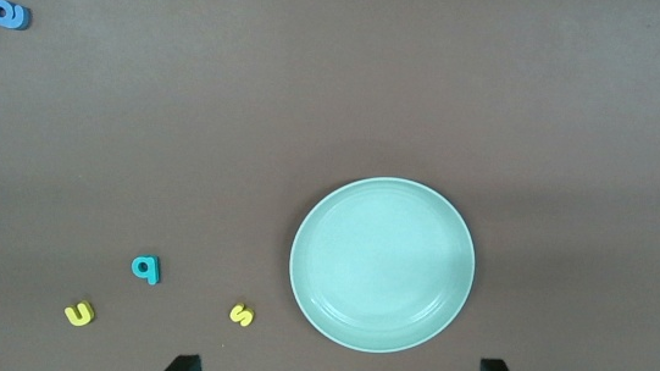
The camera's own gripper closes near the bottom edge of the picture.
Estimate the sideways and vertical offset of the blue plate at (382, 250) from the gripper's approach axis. Right by 0.8 inches, down by 1.6 inches
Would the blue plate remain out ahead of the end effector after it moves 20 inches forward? No
